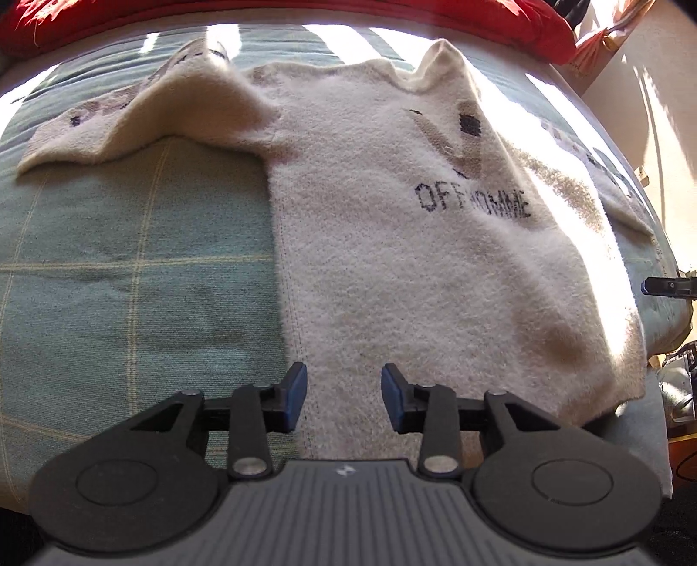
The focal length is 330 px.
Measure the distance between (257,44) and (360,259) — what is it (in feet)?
1.417

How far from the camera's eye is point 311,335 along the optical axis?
0.231m

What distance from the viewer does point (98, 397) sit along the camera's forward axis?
0.178m

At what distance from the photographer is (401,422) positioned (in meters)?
0.099

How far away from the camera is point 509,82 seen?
1.699 feet

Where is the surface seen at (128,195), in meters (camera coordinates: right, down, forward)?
(-0.201, -0.092, 0.243)

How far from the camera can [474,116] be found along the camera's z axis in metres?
0.352

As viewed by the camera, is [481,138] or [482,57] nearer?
[481,138]

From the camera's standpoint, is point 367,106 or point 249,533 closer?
point 249,533

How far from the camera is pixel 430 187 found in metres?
0.304

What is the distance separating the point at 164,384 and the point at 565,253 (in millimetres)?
421

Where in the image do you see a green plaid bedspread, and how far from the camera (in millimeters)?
[131, 270], 219 millimeters

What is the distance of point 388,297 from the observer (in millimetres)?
252

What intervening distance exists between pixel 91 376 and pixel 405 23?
83.7 centimetres

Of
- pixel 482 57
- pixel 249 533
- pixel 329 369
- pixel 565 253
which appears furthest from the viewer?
pixel 482 57

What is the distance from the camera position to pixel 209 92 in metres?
0.250

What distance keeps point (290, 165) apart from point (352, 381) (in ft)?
0.637

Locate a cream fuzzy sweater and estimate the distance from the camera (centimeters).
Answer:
(392, 244), 27.0 centimeters

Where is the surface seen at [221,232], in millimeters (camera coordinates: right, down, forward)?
(-102, -51, 251)
